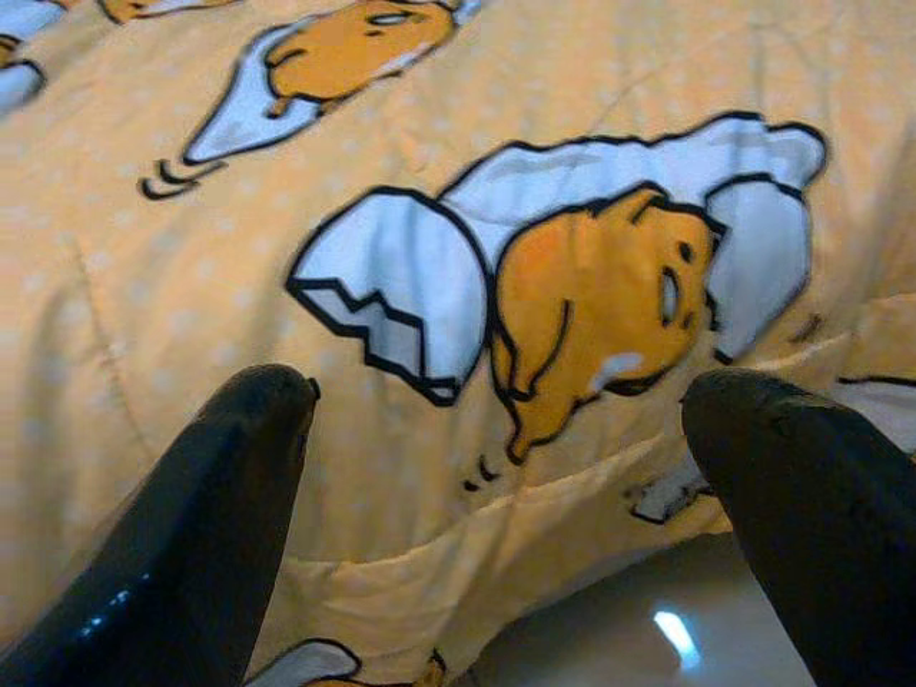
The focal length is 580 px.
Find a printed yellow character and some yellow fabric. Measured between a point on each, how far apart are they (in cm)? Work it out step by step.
Printed yellow character: at (598, 285), depth ≈ 31.7 cm
Yellow fabric: at (145, 294), depth ≈ 27.2 cm
Difference across the image ≈ 22.4 cm
Depth difference = 31.7 − 27.2 = 4.5 cm
Total distance = √(difference across the image² + depth difference²) = √(22.4² + 4.5²) = 22.8 cm
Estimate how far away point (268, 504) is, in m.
0.080
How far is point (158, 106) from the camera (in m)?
0.352
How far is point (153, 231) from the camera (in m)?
0.287
